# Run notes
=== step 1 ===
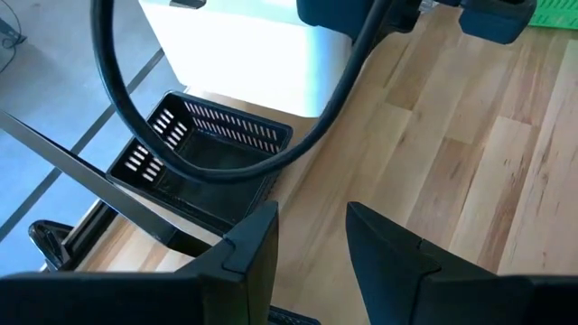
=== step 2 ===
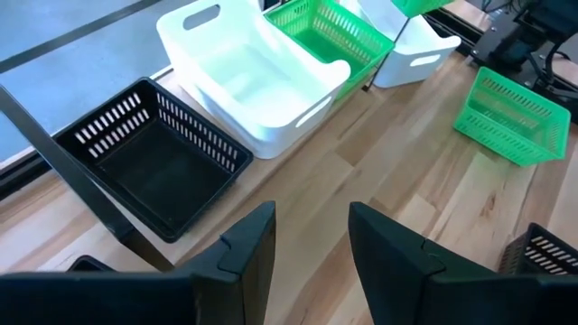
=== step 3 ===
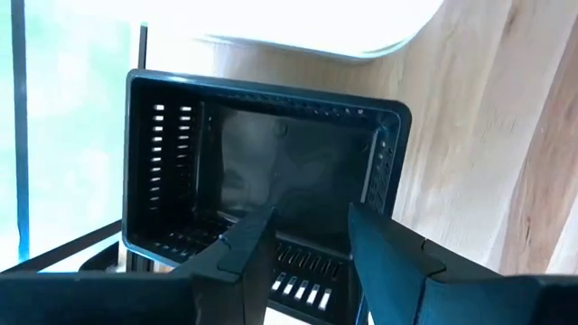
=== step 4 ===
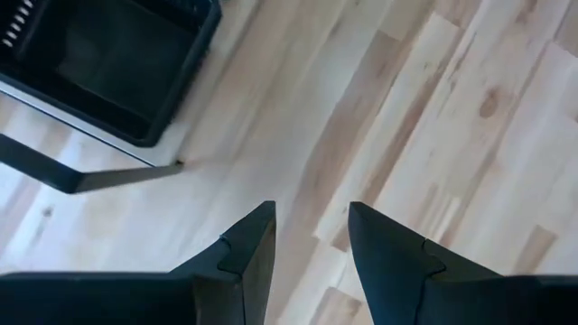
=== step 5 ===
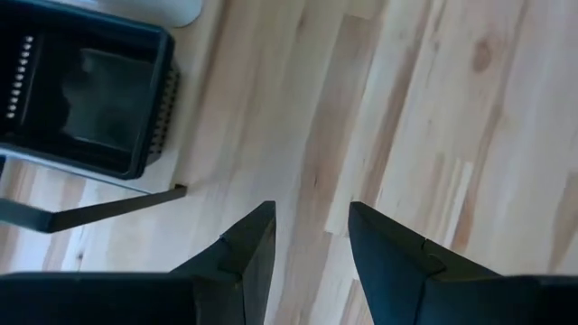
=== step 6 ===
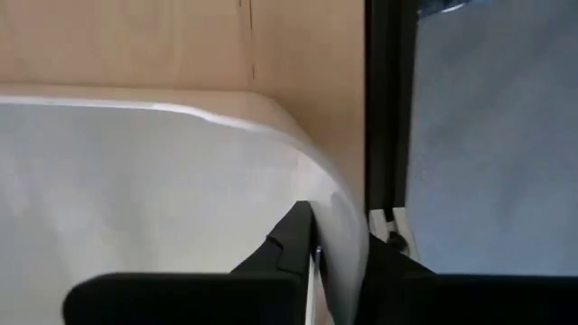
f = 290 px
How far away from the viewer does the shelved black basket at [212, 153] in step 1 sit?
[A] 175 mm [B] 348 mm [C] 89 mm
B
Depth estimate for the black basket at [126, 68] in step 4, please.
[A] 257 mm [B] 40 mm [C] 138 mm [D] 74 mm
A
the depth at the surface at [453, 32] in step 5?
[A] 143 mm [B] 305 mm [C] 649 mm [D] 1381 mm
B
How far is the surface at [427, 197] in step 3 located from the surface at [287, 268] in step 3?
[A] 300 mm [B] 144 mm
B
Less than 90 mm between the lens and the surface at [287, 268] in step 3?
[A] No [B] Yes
A
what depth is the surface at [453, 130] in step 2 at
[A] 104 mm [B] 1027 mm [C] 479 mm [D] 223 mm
C
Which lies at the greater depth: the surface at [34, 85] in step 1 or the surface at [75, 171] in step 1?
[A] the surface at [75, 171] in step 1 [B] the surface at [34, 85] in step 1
B
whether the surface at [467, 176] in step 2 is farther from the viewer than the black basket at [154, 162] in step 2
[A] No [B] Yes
B
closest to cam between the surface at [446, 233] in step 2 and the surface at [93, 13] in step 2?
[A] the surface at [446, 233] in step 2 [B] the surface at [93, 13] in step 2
A
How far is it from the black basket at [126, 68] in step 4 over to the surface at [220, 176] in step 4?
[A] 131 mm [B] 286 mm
A
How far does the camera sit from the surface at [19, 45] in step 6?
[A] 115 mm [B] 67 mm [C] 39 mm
A
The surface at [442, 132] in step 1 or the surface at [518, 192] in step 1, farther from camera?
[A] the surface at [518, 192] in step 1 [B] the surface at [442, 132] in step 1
B
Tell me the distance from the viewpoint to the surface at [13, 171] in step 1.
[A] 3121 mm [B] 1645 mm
B
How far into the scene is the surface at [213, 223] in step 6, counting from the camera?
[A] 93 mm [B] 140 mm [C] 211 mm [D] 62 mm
B
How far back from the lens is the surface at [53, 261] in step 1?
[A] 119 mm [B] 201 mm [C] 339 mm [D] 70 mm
C
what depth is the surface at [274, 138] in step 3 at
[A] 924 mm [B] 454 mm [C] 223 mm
C
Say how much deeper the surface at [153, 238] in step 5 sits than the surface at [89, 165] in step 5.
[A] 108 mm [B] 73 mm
A
